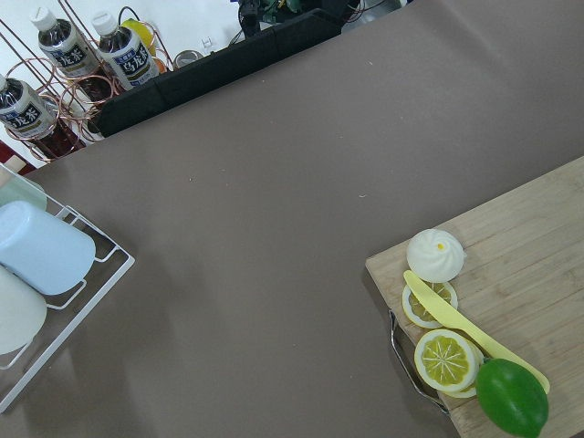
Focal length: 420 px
Checking: how far is pixel (429,235) from my camera right now?
~45.4 cm

Checking: how far is pixel (125,413) from my camera right now?
~46.3 cm

Checking: how far is pixel (496,213) from my camera right now?
~49.3 cm

Checking: how far is pixel (26,304) from my camera right now?
~41.6 cm

Checking: how far is pixel (174,335) from my camera right now?
~49.2 cm

Checking: how far is pixel (568,173) from my camera right now?
~50.3 cm

